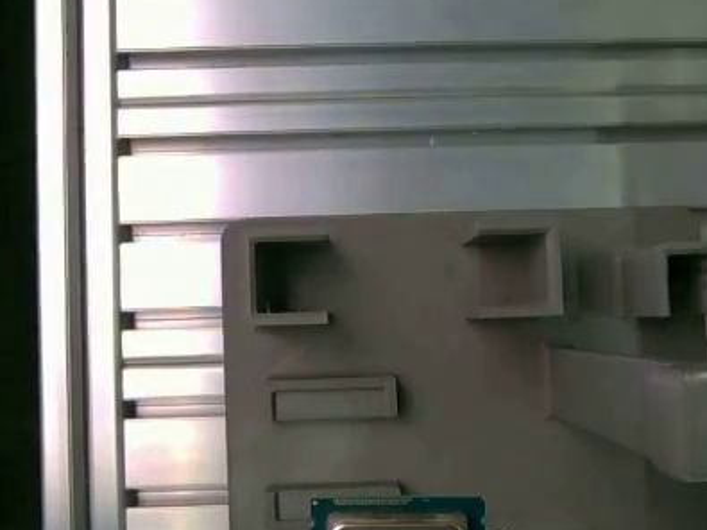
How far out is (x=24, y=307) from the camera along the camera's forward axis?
1.154m

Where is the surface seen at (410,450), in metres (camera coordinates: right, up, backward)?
(0.025, -0.082, -0.312)

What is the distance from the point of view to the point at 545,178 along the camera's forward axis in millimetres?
328

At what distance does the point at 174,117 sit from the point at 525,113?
16.2 cm

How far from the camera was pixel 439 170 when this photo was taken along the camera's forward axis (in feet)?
1.073

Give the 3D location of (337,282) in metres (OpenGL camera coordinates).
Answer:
(-0.007, -0.008, -0.317)

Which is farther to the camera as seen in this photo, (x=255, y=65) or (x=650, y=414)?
(x=255, y=65)

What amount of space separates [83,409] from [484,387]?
0.182 metres

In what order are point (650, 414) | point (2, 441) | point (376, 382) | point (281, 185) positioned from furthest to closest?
point (2, 441)
point (281, 185)
point (376, 382)
point (650, 414)

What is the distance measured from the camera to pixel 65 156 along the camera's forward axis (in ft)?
1.065

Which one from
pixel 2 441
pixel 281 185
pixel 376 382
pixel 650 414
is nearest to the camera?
pixel 650 414

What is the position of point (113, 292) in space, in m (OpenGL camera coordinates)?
(-0.109, -0.013, -0.321)

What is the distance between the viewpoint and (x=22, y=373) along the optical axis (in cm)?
114.5

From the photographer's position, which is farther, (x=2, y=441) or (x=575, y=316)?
(x=2, y=441)

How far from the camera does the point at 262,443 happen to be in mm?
310

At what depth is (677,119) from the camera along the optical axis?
0.332 meters

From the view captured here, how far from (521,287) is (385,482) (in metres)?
0.105

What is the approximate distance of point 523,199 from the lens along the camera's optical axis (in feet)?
1.072

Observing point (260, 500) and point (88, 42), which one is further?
point (88, 42)

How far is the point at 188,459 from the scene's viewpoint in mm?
316

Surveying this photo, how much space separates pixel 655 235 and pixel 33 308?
1.066 meters

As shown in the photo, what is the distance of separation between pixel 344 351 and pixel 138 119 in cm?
14.2

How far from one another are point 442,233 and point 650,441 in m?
0.148
